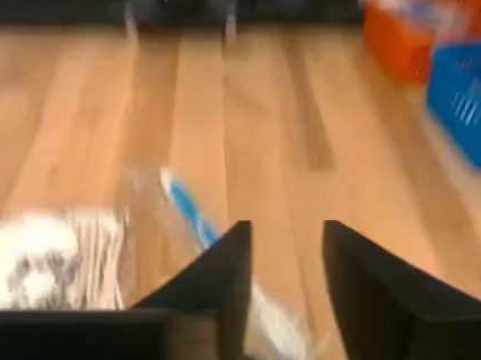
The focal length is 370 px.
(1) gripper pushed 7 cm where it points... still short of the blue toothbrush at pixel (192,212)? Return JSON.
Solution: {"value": true}
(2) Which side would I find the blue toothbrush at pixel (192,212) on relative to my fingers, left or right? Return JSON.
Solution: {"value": "left"}
